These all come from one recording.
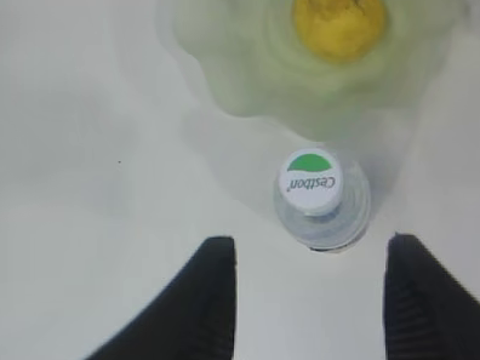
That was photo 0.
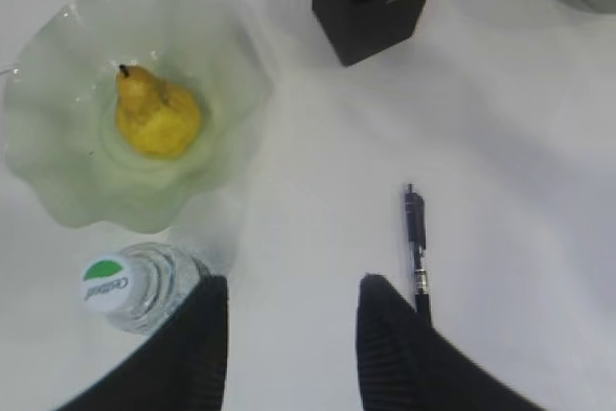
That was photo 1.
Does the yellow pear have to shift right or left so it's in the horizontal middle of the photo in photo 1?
right
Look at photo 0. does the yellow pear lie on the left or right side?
right
